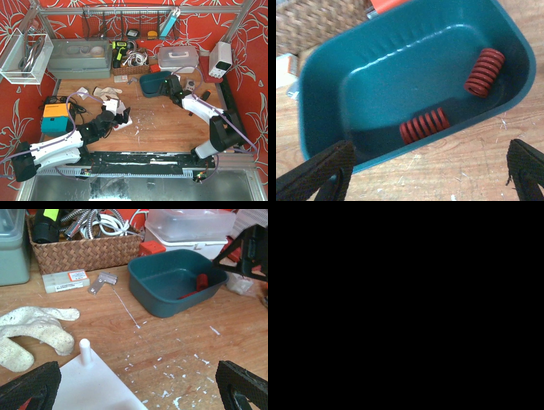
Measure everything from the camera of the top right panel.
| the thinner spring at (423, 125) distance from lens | 7.9 inches |
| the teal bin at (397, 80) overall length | 9.6 inches |
